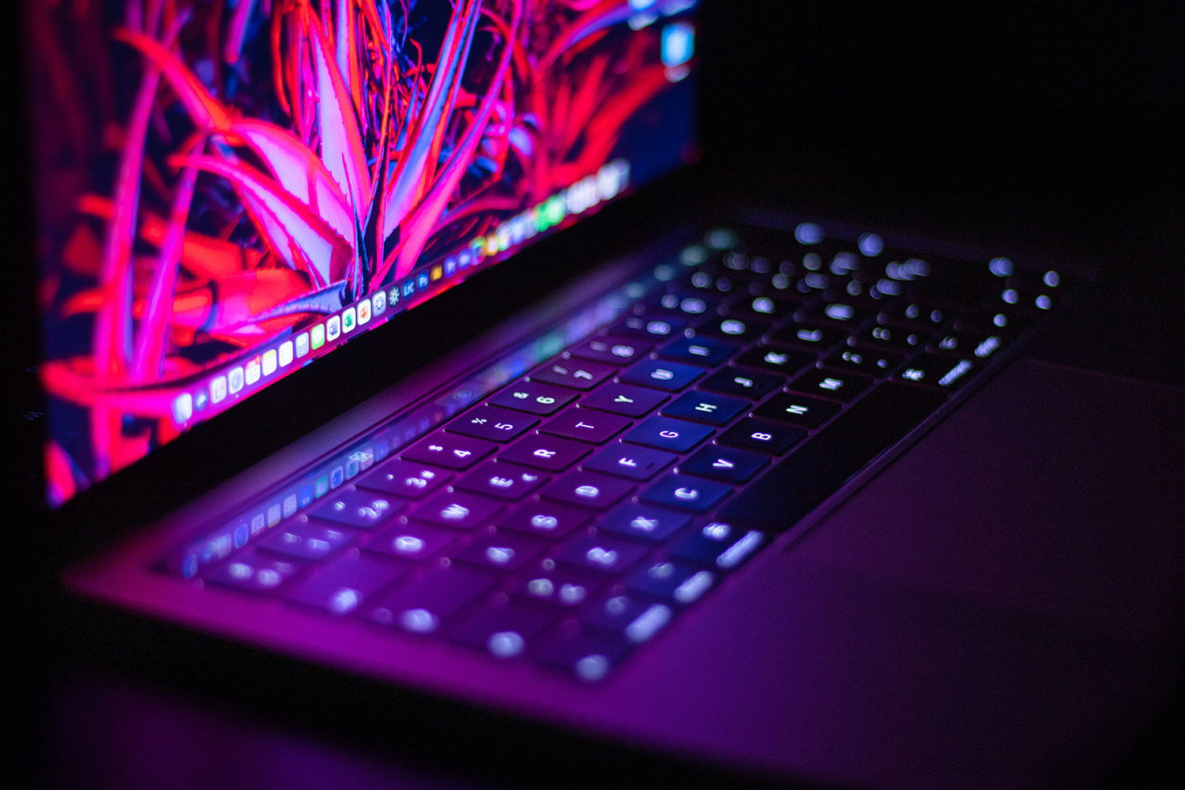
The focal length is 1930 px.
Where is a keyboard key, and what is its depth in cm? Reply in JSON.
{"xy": [832, 457], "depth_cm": 52.8}
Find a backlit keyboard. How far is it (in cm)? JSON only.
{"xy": [635, 453], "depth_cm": 52.5}
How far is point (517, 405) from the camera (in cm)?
55.2
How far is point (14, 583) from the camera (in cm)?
46.5
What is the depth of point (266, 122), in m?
0.498
